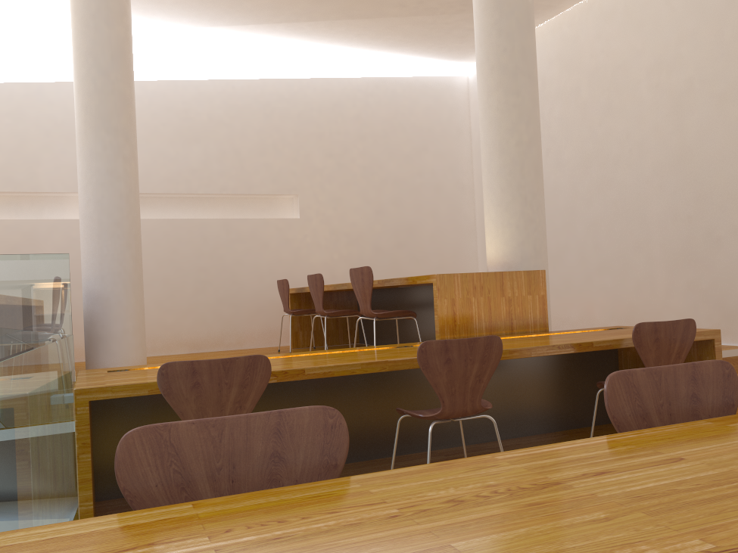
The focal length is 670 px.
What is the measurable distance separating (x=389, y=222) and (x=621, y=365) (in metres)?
3.96

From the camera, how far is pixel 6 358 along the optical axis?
5.70ft

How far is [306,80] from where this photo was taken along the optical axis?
7.45 meters

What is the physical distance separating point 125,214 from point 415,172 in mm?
3892

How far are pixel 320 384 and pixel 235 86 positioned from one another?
462cm

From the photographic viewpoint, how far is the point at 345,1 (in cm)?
617

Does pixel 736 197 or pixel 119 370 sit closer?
pixel 119 370

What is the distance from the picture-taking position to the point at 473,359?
2685 millimetres

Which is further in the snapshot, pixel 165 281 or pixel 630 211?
pixel 165 281

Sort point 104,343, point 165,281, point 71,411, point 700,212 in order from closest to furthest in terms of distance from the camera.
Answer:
1. point 71,411
2. point 104,343
3. point 700,212
4. point 165,281

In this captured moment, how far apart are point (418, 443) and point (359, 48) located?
5074 mm

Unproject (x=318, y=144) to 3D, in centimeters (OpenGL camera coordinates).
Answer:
(-56, 146, -747)

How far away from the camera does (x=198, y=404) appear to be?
2.28 metres

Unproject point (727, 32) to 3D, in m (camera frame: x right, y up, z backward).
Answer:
(2.61, 1.78, -4.91)

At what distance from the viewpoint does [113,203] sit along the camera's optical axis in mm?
4849

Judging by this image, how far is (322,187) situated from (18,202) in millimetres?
3052

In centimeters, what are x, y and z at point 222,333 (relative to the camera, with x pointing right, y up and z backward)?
(-153, -60, -698)

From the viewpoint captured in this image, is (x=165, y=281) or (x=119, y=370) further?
(x=165, y=281)

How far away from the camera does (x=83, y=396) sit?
240cm

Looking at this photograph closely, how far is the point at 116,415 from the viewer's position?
312 centimetres

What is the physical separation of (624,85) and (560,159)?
1017 mm

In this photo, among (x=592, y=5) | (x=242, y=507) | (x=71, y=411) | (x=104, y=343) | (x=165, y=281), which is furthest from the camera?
(x=165, y=281)

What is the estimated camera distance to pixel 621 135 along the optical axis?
5921 millimetres
